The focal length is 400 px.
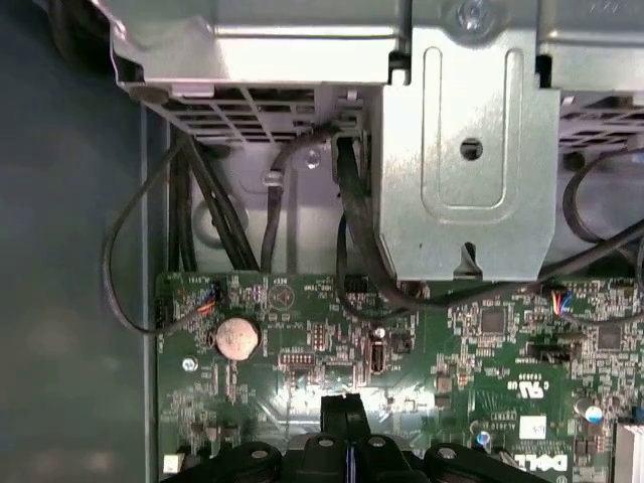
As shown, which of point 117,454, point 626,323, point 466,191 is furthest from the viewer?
point 626,323

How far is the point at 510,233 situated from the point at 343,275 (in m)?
0.093

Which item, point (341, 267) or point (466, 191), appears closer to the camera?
point (466, 191)

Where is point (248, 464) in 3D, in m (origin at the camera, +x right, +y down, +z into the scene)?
(-0.017, 0.052, 0.095)

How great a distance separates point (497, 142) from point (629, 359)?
0.159m

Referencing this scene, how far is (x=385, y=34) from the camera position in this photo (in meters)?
0.106

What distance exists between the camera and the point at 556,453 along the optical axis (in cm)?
19.6

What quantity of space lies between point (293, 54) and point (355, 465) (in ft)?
0.364

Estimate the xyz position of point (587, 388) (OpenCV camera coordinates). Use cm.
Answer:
(13.2, 7.1, 19.5)

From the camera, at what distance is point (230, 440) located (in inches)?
7.63

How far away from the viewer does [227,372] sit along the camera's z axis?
0.193m

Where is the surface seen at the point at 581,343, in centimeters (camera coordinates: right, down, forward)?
(12.7, 4.8, 19.2)

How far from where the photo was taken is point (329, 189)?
7.94 inches

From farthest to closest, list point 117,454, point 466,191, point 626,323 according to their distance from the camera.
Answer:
point 626,323 > point 117,454 > point 466,191

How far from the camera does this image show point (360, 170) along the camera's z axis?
13.2cm

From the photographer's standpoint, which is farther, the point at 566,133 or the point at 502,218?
the point at 566,133

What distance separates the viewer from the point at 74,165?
0.132 m

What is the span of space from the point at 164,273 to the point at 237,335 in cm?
4.7

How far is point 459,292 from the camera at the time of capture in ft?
0.599

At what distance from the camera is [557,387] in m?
0.194

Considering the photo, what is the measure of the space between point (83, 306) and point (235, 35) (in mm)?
103

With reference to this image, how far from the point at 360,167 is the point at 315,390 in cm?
11.5

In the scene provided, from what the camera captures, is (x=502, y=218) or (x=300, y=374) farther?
(x=300, y=374)
